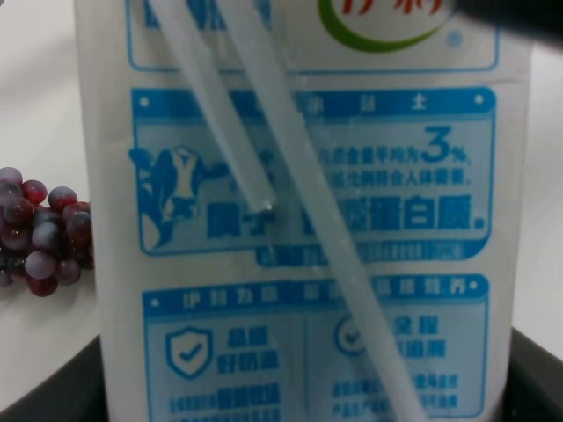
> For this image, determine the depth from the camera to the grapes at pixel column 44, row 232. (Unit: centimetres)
The grapes at pixel column 44, row 232 appear at a camera distance of 34.8cm.
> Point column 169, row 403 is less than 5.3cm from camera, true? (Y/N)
N
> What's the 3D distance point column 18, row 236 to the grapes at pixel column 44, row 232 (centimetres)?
The Euclidean distance from point column 18, row 236 to the grapes at pixel column 44, row 232 measures 2.8cm.
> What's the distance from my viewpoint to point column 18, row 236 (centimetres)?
The camera sees point column 18, row 236 at a depth of 36.3cm.
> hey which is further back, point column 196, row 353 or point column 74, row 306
Seen from the camera, of point column 196, row 353 and point column 74, row 306 the further one is point column 74, row 306.
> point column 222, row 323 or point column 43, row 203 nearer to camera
Between point column 222, row 323 and point column 43, row 203, the one that comes first in depth is point column 222, row 323.
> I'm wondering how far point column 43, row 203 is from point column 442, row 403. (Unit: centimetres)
Taking depth into account, point column 442, row 403 and point column 43, row 203 are 37.1cm apart.
